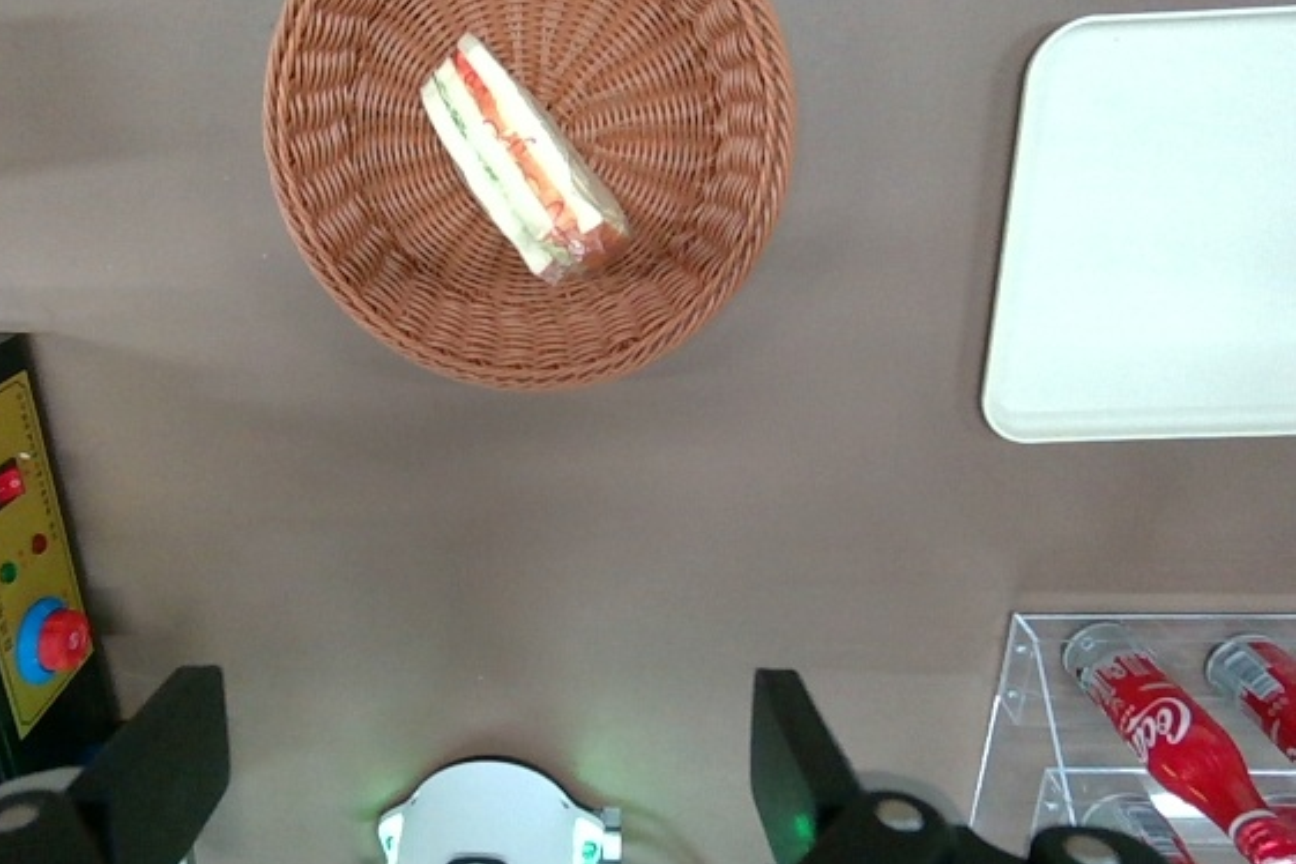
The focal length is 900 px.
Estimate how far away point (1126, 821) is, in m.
0.693
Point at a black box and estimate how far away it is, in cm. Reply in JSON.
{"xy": [15, 546], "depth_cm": 59.2}
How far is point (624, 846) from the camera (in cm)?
76.7
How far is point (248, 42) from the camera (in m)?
0.535
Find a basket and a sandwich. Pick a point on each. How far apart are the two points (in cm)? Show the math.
Basket: at (375, 225), depth ≈ 55.8 cm
Sandwich: at (520, 158), depth ≈ 46.0 cm
Offset across the image ≈ 9.7 cm
Depth offset = 55.8 - 46.0 = 9.8 cm
Total distance = sqrt(offset across the image^2 + depth offset^2) = sqrt(9.7^2 + 9.8^2) = 13.8 cm
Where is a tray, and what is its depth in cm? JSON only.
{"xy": [1156, 225], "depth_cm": 55.4}
